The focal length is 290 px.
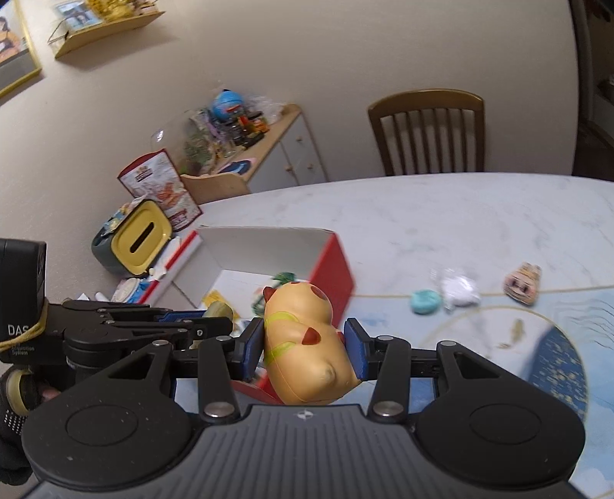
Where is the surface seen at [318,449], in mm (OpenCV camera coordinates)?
(2, 37, 44)

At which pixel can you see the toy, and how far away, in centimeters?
(303, 342), 11.3 centimeters

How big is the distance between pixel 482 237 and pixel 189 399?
0.515 metres

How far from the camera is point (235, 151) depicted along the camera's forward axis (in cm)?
98.7

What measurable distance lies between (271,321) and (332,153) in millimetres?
1255

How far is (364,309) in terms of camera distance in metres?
0.386

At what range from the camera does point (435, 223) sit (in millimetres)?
452

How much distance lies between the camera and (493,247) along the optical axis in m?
0.375

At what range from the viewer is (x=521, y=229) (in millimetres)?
374

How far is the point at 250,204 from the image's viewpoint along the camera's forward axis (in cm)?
70.4

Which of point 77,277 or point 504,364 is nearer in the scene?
point 504,364

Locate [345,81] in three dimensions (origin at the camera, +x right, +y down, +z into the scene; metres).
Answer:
(0.155, -0.676, 1.013)

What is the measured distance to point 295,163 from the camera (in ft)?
3.493

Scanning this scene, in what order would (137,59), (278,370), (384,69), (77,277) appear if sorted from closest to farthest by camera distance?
1. (278,370)
2. (77,277)
3. (137,59)
4. (384,69)

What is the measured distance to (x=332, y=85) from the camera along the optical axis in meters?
1.037

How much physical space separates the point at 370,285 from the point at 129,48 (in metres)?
1.086

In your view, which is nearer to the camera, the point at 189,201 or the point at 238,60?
the point at 189,201

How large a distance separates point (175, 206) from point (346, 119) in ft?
2.644
